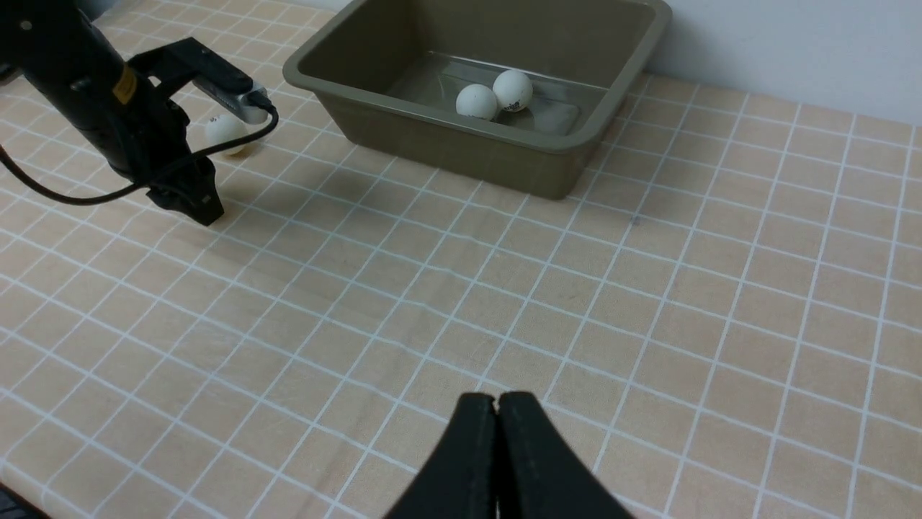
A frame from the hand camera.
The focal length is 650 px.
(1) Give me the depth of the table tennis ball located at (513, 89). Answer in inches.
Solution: 25.0
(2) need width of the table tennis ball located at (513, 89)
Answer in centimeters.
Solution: 3.7
